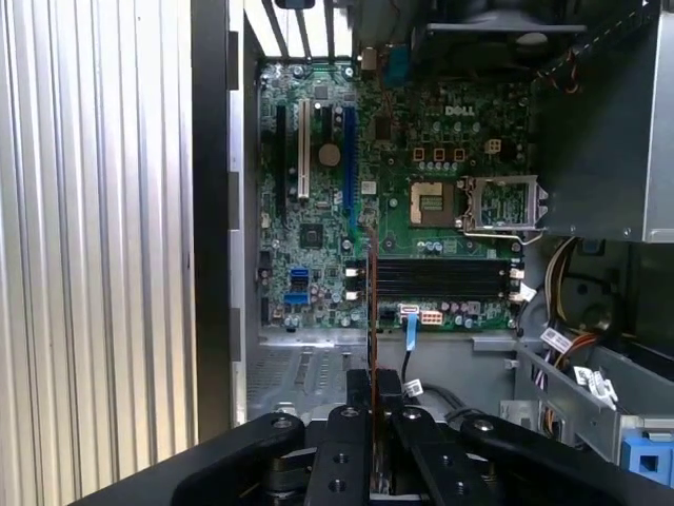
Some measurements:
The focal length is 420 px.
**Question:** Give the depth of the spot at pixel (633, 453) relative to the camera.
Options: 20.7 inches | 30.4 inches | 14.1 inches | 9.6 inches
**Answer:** 9.6 inches

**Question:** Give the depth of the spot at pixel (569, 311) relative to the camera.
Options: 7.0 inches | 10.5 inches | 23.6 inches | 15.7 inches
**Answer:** 15.7 inches

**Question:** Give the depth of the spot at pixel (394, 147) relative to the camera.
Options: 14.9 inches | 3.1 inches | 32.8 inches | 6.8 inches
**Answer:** 14.9 inches

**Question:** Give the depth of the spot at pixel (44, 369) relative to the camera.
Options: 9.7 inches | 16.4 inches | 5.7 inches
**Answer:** 16.4 inches

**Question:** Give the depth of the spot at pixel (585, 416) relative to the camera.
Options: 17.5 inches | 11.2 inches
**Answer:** 11.2 inches

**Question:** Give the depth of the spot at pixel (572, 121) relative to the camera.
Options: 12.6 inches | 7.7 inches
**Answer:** 12.6 inches

